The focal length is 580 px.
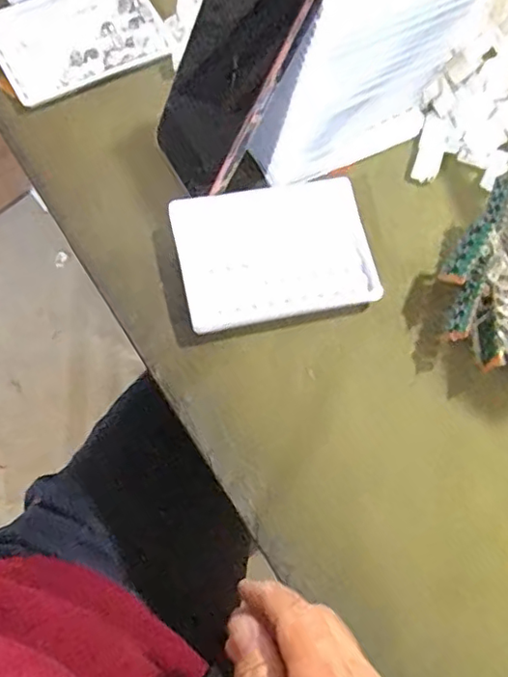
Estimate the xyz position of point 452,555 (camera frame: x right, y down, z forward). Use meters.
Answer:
(0.121, 0.133, 0.344)

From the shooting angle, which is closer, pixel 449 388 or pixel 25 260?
pixel 449 388

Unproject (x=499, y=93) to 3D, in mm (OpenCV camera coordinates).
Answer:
(184, -182, 448)

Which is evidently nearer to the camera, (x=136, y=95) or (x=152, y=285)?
(x=152, y=285)

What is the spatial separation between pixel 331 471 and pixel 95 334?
2.747 ft

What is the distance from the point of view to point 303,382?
0.38 meters

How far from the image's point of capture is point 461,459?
36.6cm

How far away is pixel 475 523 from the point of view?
1.151 ft

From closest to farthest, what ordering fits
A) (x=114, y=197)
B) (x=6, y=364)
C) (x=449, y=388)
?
(x=449, y=388) < (x=114, y=197) < (x=6, y=364)

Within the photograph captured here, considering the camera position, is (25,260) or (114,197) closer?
(114,197)

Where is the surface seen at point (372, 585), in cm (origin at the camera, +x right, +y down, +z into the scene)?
(7.1, 14.8, 33.6)

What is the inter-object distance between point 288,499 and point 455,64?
33.5 cm

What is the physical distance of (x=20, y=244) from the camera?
3.847 feet

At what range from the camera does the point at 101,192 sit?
0.43m

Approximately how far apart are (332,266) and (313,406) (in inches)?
3.95

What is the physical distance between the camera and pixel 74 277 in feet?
3.61

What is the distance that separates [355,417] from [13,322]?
0.90m

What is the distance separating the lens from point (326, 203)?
419 mm

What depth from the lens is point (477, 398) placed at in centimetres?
38.6

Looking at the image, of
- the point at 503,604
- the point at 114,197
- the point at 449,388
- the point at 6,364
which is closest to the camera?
the point at 503,604

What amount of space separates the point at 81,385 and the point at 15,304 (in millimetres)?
198

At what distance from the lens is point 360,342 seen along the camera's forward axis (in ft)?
1.30

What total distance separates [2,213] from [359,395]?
102.7 cm
